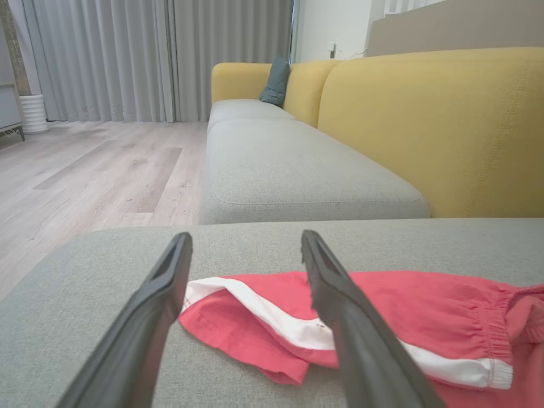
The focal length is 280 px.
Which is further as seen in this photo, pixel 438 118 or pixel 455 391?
pixel 438 118

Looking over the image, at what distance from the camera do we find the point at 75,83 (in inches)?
124.40

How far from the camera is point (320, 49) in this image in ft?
8.157

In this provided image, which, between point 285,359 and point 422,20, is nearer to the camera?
point 285,359

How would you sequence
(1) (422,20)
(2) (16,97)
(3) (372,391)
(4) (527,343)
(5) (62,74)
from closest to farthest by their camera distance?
1. (3) (372,391)
2. (4) (527,343)
3. (1) (422,20)
4. (2) (16,97)
5. (5) (62,74)

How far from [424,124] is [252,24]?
322.0 centimetres

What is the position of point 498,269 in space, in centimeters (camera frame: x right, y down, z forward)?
(28.5, 8.3, 36.4)

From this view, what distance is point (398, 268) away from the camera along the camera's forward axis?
0.352 meters

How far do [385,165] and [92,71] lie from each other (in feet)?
11.967

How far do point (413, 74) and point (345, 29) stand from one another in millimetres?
1431

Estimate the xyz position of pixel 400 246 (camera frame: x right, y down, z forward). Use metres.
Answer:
(0.180, 0.061, 0.404)

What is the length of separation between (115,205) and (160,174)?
0.488 meters

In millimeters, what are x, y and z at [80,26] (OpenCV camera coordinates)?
(-2182, -2035, 2955)

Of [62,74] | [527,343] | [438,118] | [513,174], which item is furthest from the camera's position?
[62,74]

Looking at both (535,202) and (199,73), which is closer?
(535,202)

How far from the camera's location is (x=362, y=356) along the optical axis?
6.3 cm

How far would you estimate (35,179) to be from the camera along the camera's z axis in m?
1.521

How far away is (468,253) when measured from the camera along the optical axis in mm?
398

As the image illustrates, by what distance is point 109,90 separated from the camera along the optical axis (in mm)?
3259

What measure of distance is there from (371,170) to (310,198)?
0.818 feet

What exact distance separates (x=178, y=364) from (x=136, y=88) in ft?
12.441

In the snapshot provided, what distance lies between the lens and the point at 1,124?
2.038m

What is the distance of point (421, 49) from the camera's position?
126.0 centimetres
